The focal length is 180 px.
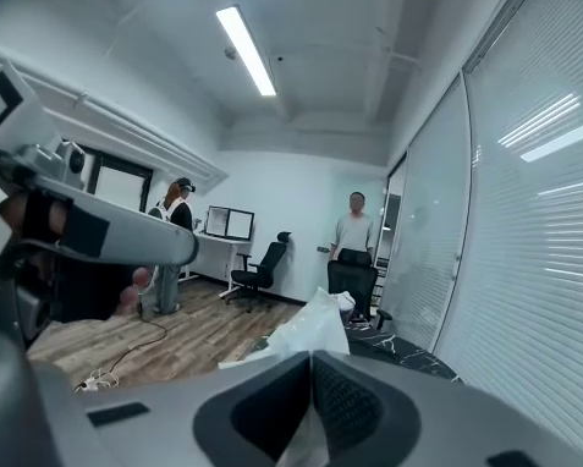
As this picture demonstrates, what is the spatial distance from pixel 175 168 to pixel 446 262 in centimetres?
366.3

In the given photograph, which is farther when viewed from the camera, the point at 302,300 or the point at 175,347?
the point at 302,300

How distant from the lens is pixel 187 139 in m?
2.87

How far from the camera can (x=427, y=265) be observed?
3.210ft

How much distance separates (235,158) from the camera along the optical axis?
348.1cm

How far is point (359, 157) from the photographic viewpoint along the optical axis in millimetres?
2875

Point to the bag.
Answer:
(315,319)

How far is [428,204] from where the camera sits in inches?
44.82

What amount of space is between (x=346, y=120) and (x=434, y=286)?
3.20 meters

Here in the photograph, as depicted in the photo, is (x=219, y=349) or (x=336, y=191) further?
(x=336, y=191)

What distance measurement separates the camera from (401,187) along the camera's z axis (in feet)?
8.53

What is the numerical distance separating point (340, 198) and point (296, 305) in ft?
6.25

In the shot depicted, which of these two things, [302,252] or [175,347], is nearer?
[175,347]

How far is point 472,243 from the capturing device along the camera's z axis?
1.991 ft

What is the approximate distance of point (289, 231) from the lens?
3039 millimetres

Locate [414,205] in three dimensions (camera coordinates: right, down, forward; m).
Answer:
(1.044, -0.263, 1.383)

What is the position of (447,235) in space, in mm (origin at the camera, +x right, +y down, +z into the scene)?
(860, -16, 819)

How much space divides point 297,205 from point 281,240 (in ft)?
2.03
